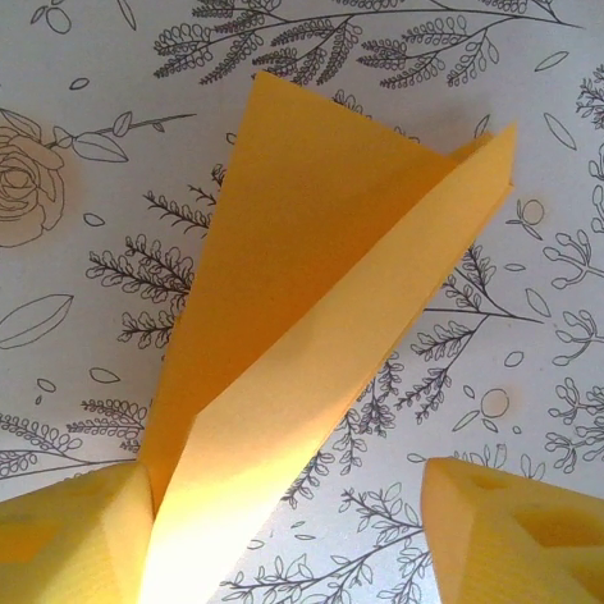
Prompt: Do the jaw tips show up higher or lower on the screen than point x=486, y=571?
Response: higher

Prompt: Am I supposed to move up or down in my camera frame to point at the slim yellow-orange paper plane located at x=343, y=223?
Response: up

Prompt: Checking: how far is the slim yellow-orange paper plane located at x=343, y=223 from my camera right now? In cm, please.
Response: 12.1 cm

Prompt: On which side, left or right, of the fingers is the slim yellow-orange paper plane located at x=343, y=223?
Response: right

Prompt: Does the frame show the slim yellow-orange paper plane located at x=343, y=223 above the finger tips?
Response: yes

